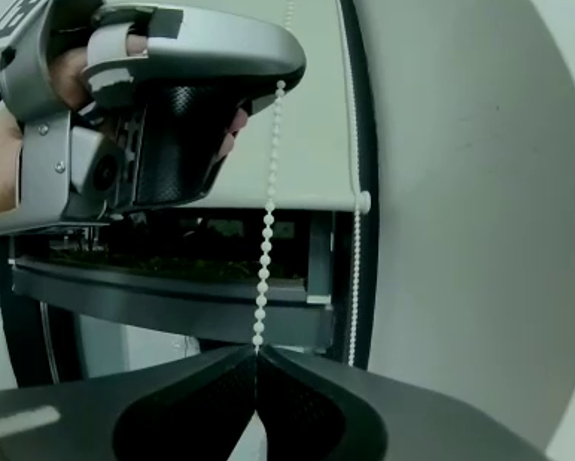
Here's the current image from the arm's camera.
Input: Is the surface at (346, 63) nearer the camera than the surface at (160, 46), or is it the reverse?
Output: The surface at (160, 46)
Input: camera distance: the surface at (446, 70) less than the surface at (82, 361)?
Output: Yes
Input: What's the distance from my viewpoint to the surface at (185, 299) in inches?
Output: 12.1in
